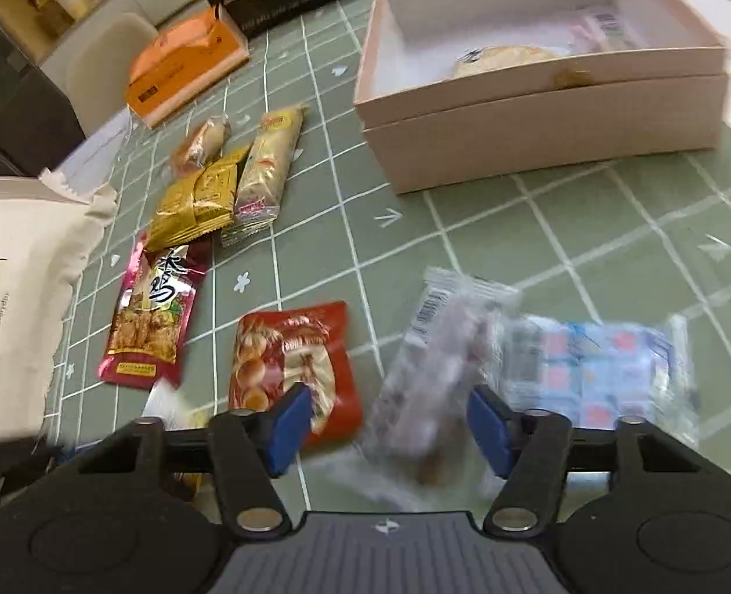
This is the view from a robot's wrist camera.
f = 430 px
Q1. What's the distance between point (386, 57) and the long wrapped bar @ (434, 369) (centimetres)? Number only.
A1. 20.6

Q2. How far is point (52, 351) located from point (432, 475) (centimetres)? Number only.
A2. 37.5

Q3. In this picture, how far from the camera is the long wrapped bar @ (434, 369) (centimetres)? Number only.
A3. 19.3

